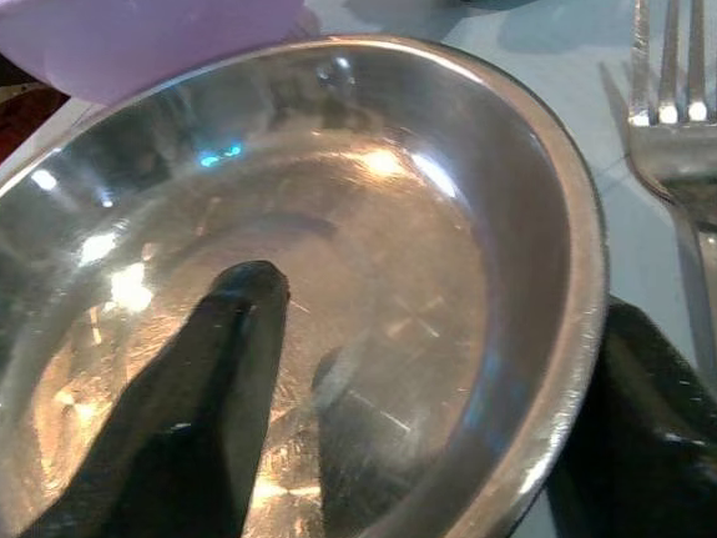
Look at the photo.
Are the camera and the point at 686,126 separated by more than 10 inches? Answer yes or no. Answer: no
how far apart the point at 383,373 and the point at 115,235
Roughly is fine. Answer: Best guess: 4 inches.
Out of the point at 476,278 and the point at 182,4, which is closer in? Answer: The point at 476,278 is in front.
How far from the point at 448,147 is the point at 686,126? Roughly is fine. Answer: Roughly 2 inches in a straight line.
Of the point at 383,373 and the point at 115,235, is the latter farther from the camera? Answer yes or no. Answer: yes
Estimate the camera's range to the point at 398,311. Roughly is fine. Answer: Roughly 5 inches.
